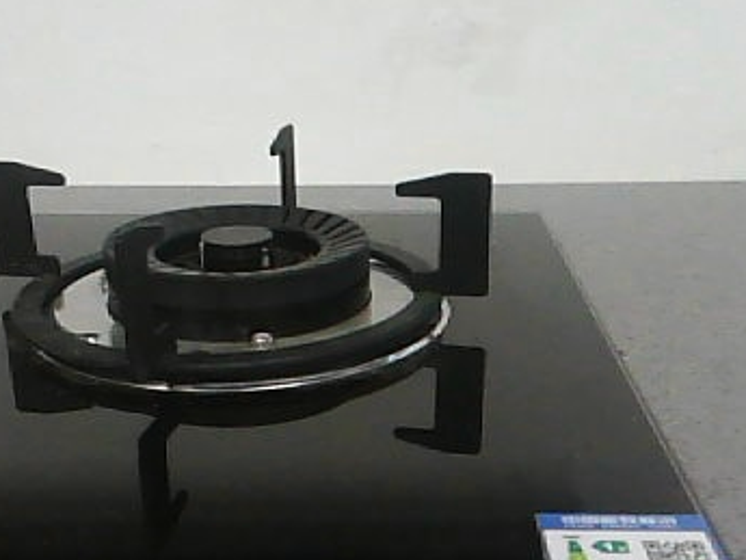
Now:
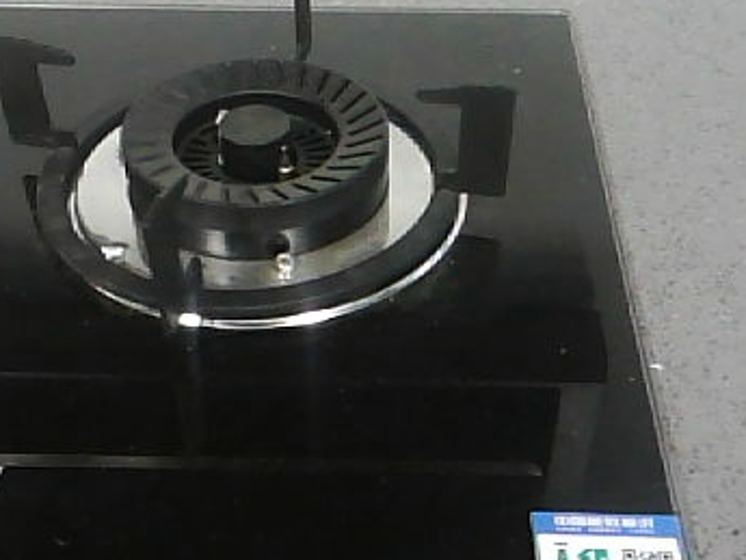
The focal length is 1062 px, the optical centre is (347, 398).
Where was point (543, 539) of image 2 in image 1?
[551, 533]
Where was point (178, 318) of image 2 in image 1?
[149, 384]
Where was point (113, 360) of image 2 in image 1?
[73, 416]
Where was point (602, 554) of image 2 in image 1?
[620, 544]
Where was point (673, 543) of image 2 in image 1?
[701, 536]
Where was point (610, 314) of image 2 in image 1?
[605, 381]
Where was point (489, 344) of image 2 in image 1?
[479, 401]
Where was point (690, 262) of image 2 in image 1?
[684, 356]
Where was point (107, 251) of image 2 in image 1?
[80, 338]
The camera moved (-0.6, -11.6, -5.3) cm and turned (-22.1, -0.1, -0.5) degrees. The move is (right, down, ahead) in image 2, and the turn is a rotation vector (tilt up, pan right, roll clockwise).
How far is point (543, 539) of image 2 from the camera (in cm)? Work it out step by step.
In image 1: (551, 533)
Lens distortion: small
Corrected for the turn = (551, 533) rotated by (22.1, 0.1, 0.5) degrees = (559, 118)
Parallax in y = 118 - 539 = -421 px
Pixels from centre = 118 - 398 = -280 px
Depth = (focal length * move down - pixels from centre * move ahead) / parallax = (1062 * (-11.6) - (-280) * (-5.3)) / (-421) = (-12319.2 - 1484) / (-421) = -13803.2 / (-421) = 32.8 cm
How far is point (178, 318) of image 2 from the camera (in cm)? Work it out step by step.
In image 1: (149, 384)
Lens distortion: small
Corrected for the turn = (149, 384) rotated by (22.1, 0.1, 0.5) degrees = (136, -52)
Parallax in y = -52 - 318 = -370 px
Pixels from centre = -52 - 398 = -450 px
Depth = (focal length * move down - pixels from centre * move ahead) / parallax = (1062 * (-11.6) - (-450) * (-5.3)) / (-370) = (-12319.2 - 2385) / (-370) = -14704.2 / (-370) = 39.7 cm
